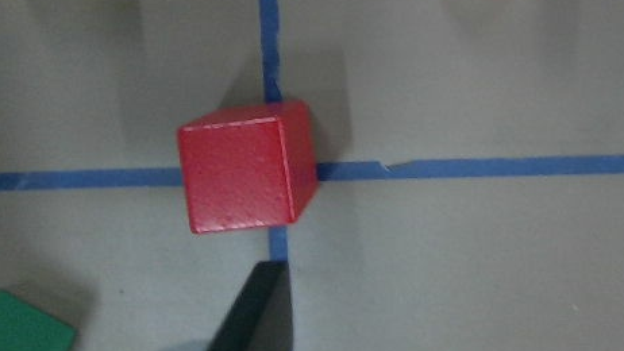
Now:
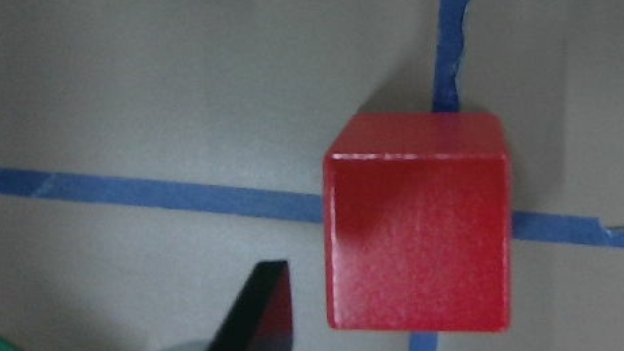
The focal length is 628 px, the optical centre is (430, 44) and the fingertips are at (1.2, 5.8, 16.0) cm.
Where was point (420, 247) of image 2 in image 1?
[235, 176]
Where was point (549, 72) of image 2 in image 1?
[334, 70]
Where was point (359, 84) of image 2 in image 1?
[216, 91]
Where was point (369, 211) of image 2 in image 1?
[204, 159]
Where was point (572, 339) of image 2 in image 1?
[372, 240]
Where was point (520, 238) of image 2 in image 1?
[329, 177]
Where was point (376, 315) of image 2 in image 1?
[214, 219]
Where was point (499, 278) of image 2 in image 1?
[284, 187]
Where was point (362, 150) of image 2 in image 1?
[200, 124]
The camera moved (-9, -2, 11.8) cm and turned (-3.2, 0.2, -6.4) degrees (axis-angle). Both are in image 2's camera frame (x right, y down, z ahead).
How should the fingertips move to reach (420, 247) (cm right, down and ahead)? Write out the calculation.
Match in image 1: (235, 176)
Lens distortion: small
Without the rotation = (235, 176) rotated by (3.2, -0.2, 6.4) degrees = (223, 118)
Disparity in x = 223 - 420 = -197 px
Pixels from centre = 223 - 430 = -207 px
Depth = (focal length * move right - pixels from centre * move ahead) / disparity = (628 * (-9) - (-207) * 11.8) / (-197) = (-5652 - (-2442.6)) / (-197) = -3209.4 / (-197) = 16.3 cm
Right of the camera = (x - centre x) * depth / focal length = (420 - 430) * 16.3 / 628 = -0.3 cm
Down from the camera = (y - centre y) * depth / focal length = (247 - 44) * 16.3 / 628 = 5.3 cm
From the fingertips = (right, down, depth) - fingertips = (-0.3, 5.3, 16.3) - (1.2, 5.8, 16.0) = (-1.5, -0.5, 0.3) cm
Would closing now pinch that exact spot? yes
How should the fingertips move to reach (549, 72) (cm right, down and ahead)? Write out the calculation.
Match in image 1: (334, 70)
Lens distortion: small
Without the rotation = (334, 70) rotated by (3.2, -0.2, 6.4) degrees = (331, 24)
Disparity in x = 331 - 549 = -218 px
Pixels from centre = 331 - 430 = -99 px
Depth = (focal length * move right - pixels from centre * move ahead) / disparity = (628 * (-9) - (-99) * 11.8) / (-218) = (-5652 - (-1168.2)) / (-218) = -4483.8 / (-218) = 20.6 cm
Right of the camera = (x - centre x) * depth / focal length = (549 - 430) * 20.6 / 628 = 3.9 cm
Down from the camera = (y - centre y) * depth / focal length = (72 - 44) * 20.6 / 628 = 0.9 cm
From the fingertips = (right, down, depth) - fingertips = (3.9, 0.9, 20.6) - (1.2, 5.8, 16.0) = (2.7, -4.9, 4.6) cm
Would closing now pinch that exact spot? no
